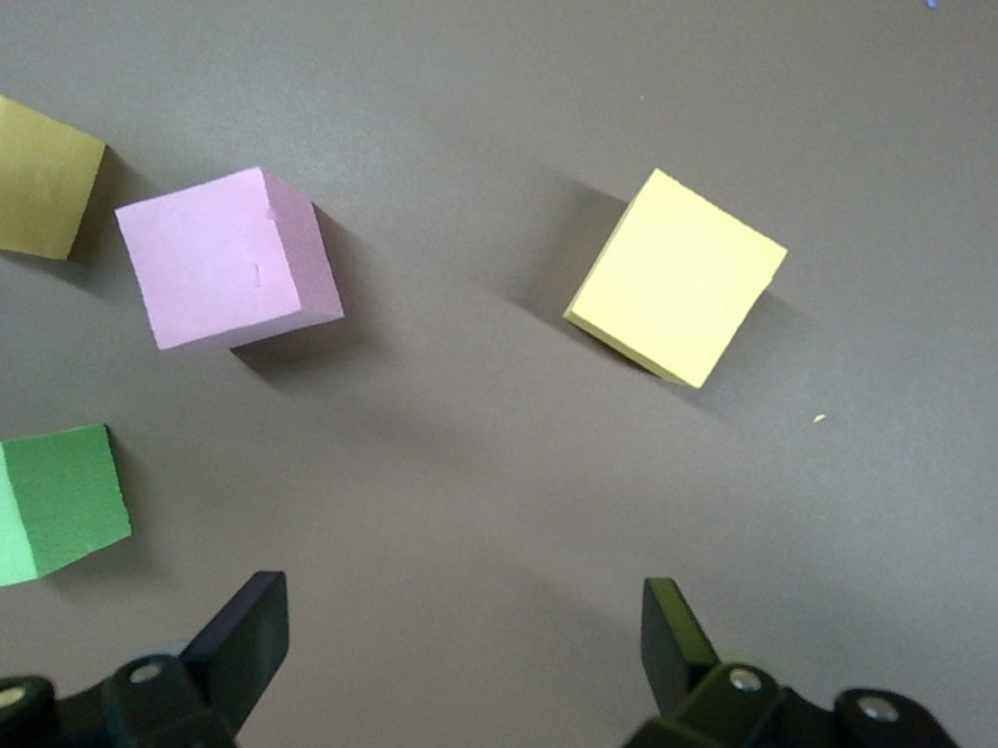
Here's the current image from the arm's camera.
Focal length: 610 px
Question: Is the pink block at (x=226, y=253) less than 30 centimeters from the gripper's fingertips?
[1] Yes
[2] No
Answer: [1] Yes

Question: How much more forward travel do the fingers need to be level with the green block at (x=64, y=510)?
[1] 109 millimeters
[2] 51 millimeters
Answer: [1] 109 millimeters

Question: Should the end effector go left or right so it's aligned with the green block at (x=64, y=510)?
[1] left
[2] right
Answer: [1] left

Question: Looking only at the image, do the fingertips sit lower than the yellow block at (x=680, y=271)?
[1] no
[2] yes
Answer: [2] yes

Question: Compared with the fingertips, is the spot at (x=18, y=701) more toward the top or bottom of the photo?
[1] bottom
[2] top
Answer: [1] bottom

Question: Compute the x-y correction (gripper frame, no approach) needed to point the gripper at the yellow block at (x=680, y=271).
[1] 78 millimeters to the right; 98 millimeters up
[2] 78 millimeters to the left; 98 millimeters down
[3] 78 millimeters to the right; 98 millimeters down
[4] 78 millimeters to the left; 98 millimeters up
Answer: [1] 78 millimeters to the right; 98 millimeters up

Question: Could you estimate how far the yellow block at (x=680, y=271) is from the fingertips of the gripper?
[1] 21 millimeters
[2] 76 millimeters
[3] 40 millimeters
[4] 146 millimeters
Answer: [4] 146 millimeters

